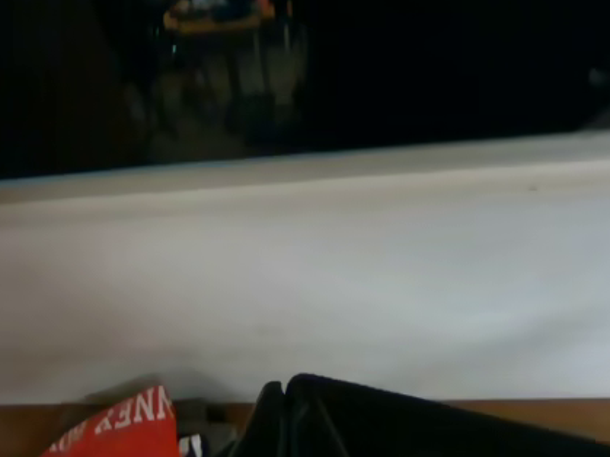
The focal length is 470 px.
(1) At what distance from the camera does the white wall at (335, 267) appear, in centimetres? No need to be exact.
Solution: It's about 52 cm away.
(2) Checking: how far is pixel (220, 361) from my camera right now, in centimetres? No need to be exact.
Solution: I'd estimate 64 cm.
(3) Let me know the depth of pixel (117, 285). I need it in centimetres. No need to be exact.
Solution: Around 56 cm.
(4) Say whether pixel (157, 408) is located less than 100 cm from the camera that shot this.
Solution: yes
